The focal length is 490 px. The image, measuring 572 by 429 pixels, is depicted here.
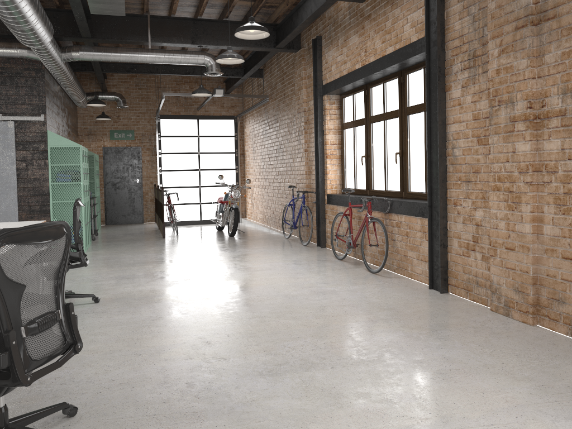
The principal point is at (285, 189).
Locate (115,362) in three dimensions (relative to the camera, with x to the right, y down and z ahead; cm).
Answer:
(-118, 120, 343)

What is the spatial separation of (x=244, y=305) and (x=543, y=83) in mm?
3258

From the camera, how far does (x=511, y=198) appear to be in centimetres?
415

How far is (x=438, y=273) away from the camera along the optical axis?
17.1 feet

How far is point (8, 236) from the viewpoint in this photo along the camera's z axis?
207 centimetres

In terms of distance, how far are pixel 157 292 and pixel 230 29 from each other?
17.4ft

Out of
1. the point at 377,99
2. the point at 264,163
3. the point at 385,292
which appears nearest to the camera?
the point at 385,292

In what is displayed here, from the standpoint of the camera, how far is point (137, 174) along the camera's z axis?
1346 cm

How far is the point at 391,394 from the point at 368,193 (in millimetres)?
4692

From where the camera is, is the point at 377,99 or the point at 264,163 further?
the point at 264,163

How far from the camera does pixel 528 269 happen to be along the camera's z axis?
400cm

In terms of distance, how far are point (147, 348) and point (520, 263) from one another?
306cm

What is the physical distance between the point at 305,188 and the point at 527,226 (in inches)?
212

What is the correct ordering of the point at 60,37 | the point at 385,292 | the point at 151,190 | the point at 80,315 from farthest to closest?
the point at 151,190 > the point at 60,37 > the point at 385,292 > the point at 80,315

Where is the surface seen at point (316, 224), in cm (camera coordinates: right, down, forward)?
(53, 60, 854)

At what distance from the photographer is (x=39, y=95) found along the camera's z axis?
820 cm

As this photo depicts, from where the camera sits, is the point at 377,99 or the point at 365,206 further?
the point at 377,99

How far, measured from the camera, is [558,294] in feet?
12.4

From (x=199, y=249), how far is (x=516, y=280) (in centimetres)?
554

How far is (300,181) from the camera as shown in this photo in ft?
30.8

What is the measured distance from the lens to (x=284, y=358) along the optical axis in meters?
3.43

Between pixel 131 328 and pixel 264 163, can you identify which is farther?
pixel 264 163

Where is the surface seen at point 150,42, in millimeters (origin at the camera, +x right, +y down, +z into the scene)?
(-2248, -2434, 8209)
